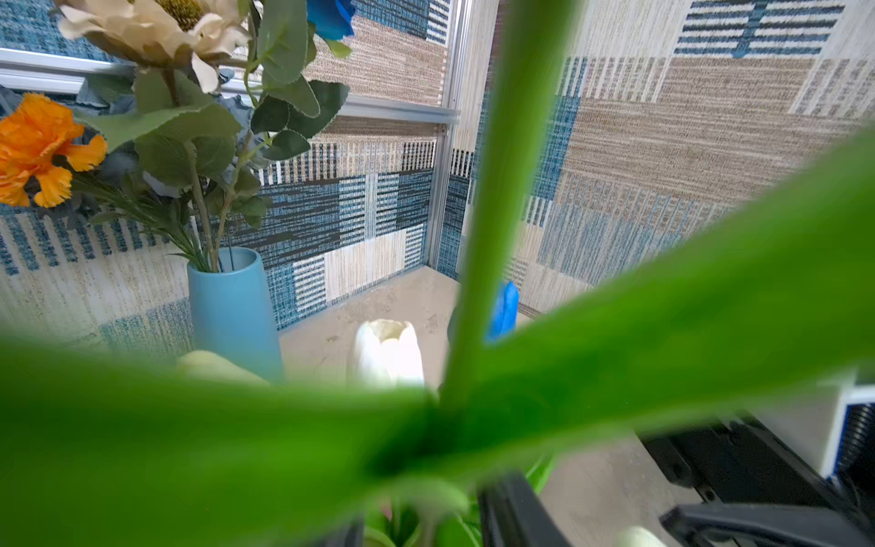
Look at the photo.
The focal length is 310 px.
If they were matching objects, which would take up more pixels in this wrist-camera shot, the blue vase @ (232, 308) or the blue tulip @ (326, 18)? the blue tulip
Which side of the photo, top or bottom, should a crop start from so that the blue tulip @ (326, 18) disappears before the blue vase @ (232, 308)? top
